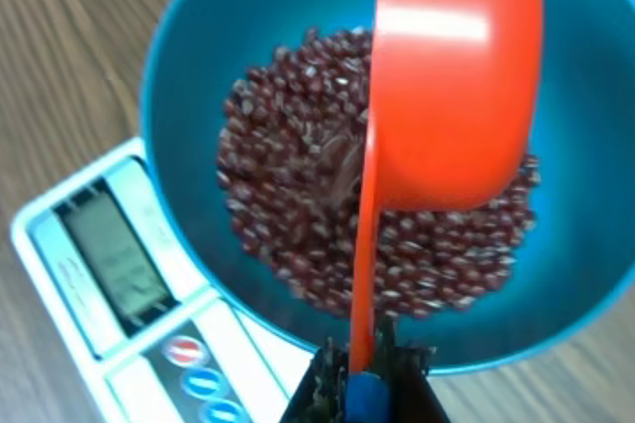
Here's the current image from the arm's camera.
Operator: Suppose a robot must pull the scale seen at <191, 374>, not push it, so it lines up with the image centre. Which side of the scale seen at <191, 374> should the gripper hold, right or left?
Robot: right
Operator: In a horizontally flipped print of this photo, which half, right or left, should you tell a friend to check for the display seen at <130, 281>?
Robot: right
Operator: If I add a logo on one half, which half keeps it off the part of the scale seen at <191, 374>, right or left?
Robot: right
